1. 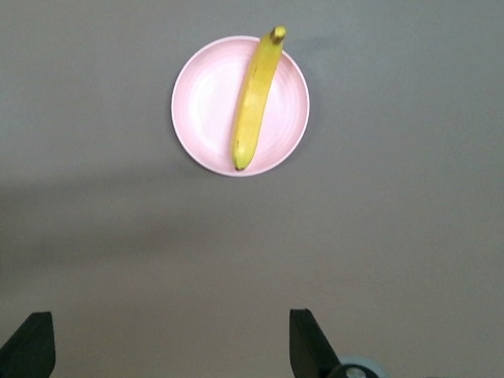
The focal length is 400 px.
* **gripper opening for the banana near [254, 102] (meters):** 0.037
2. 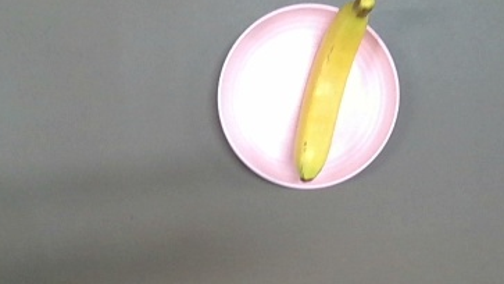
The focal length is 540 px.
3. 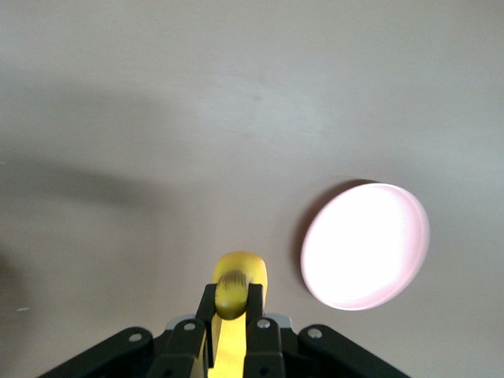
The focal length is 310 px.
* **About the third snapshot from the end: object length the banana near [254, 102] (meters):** 0.181
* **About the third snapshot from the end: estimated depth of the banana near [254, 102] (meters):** 0.547
